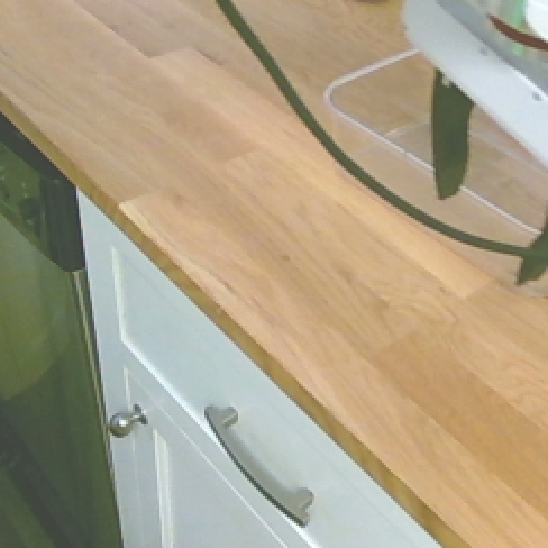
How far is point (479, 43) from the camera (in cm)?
48.2
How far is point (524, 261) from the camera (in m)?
0.521
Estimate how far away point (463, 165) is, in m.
0.572
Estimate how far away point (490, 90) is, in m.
0.486
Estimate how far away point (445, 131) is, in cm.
54.9
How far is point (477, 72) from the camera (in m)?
0.492
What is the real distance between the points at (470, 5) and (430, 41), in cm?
4.5
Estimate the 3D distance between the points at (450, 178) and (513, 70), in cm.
12.3
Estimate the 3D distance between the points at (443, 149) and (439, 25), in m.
0.084
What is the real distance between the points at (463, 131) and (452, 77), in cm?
3.9
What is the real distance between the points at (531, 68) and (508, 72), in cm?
1.6
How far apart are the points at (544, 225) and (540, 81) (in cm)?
8.6
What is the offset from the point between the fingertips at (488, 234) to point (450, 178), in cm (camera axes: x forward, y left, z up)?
0.8, 2.4, 3.6
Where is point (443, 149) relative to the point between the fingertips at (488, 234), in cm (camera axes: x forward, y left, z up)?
-0.7, 2.9, 5.4
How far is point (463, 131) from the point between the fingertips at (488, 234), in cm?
6.9
